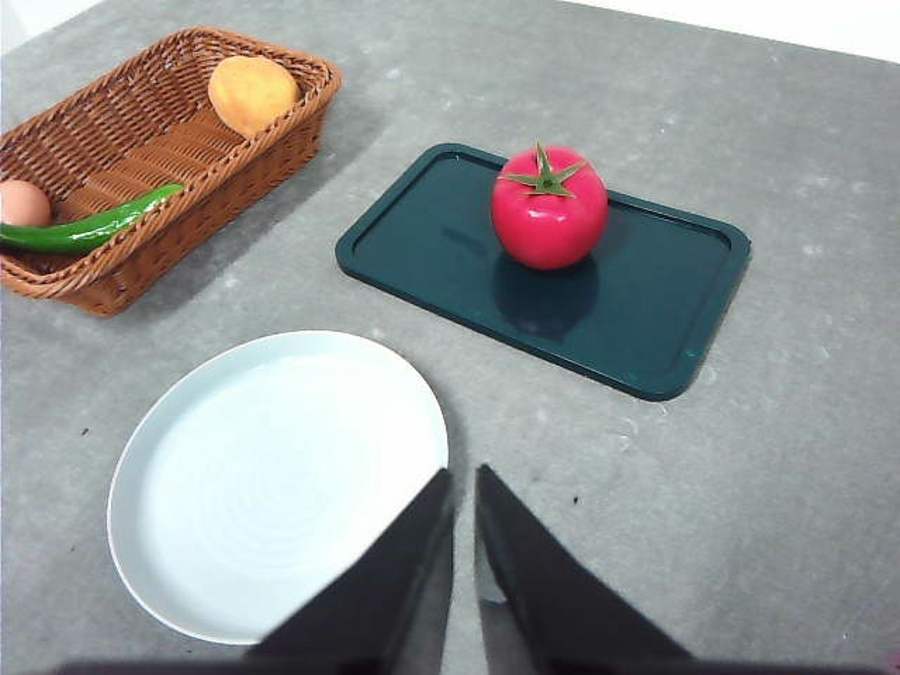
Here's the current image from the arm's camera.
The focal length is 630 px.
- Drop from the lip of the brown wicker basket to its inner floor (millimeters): 57
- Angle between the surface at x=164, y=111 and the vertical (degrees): 19
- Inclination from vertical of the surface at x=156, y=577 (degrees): 46
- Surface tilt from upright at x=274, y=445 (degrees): 89
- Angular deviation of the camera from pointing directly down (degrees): 38
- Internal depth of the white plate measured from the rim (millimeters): 15
